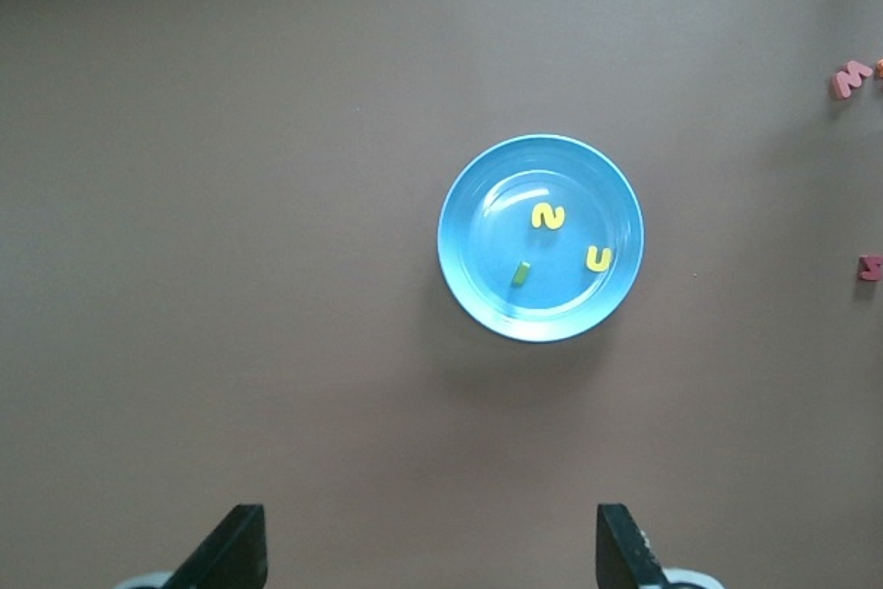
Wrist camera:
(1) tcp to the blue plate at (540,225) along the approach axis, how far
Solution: 15.7 inches ahead.
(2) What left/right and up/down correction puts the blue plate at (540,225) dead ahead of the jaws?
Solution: The move is 3.1 inches to the right and 4.1 inches up.
